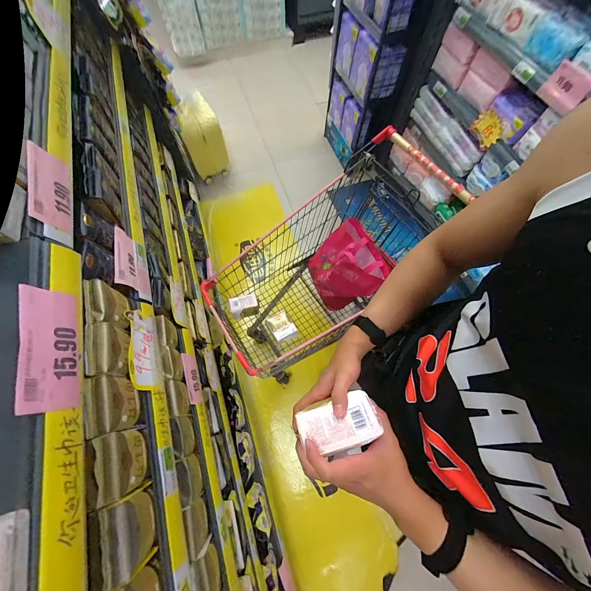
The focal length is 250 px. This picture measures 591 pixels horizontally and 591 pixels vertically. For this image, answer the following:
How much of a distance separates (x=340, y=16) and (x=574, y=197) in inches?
77.48

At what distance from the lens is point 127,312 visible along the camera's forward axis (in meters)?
0.519

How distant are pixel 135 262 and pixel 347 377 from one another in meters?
0.555

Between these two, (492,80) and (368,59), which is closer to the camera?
(492,80)

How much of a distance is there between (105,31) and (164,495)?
1427mm

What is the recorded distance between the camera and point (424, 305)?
424 mm

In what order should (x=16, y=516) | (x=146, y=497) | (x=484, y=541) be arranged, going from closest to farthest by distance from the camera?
(x=16, y=516) → (x=484, y=541) → (x=146, y=497)

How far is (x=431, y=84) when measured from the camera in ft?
4.157

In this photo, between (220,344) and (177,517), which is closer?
(177,517)

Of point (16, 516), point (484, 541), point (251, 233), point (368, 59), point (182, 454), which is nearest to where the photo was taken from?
point (16, 516)

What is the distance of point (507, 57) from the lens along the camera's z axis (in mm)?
995

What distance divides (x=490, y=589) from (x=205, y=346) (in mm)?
939

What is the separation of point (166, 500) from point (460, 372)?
20.63 inches

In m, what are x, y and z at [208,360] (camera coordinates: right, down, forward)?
(-0.334, 0.248, 0.975)

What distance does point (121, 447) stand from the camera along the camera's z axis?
387mm

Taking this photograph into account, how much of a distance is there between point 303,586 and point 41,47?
5.964 feet

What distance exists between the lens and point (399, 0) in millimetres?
1021

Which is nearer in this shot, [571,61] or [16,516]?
[16,516]

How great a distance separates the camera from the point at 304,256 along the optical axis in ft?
3.701

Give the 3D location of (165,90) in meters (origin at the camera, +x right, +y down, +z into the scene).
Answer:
(-0.593, -0.937, 1.162)

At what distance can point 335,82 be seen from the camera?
163.7 centimetres

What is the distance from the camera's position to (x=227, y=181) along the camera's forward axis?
1.819 metres

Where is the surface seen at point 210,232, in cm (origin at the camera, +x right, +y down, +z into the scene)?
(-65.2, -48.0, 194.3)
